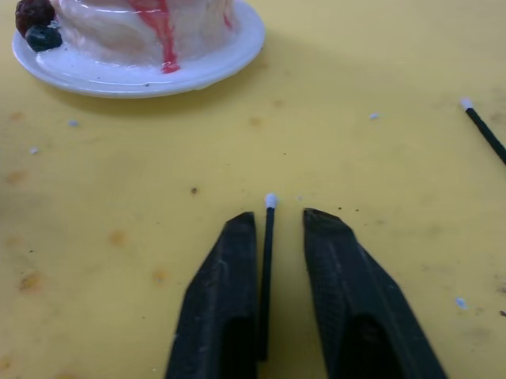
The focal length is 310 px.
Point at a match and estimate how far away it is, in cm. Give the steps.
Position in the image: (267, 260)
Edges: (261, 362), (271, 193)
Apparent span = √((271 - 261)² + (362 - 193)²) = 169 px
Real span ≈ 5.4 cm
Depth = focal length · real span / apparent span = 310 · 5.4 / 169 = 9.9 cm
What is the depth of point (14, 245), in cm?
9.5
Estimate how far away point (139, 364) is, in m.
0.078
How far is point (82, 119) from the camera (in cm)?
13.0
